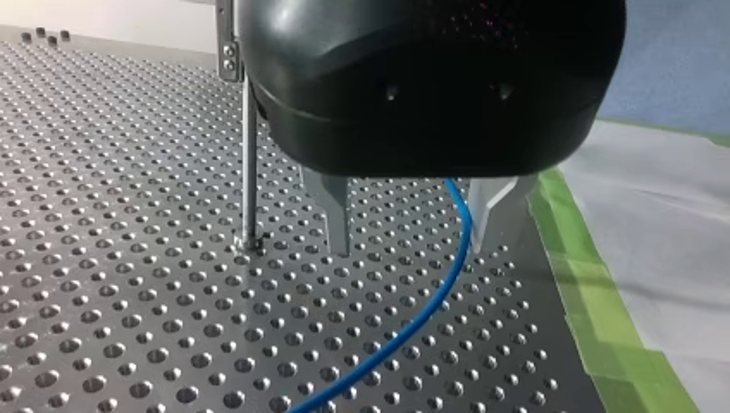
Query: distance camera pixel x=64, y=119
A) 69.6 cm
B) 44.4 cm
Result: B) 44.4 cm
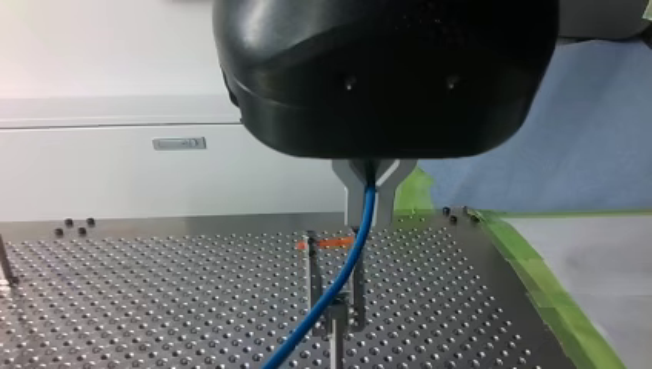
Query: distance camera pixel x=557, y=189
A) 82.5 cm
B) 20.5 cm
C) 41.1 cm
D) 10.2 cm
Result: A) 82.5 cm
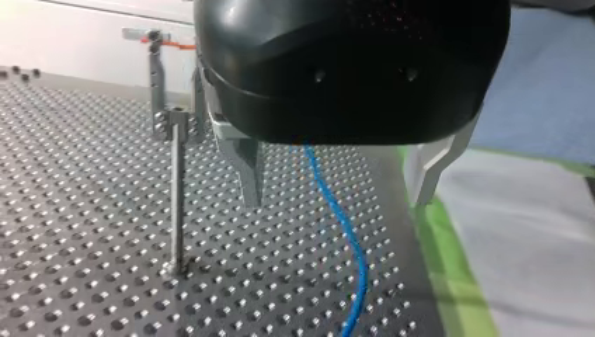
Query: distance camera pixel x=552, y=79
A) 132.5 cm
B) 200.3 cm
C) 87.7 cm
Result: C) 87.7 cm
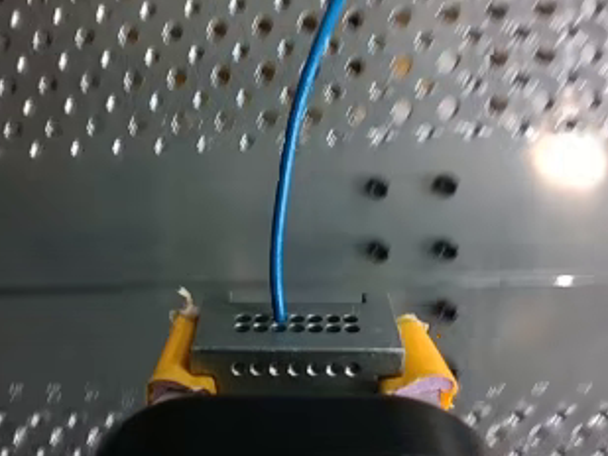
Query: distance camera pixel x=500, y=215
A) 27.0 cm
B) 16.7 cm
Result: A) 27.0 cm
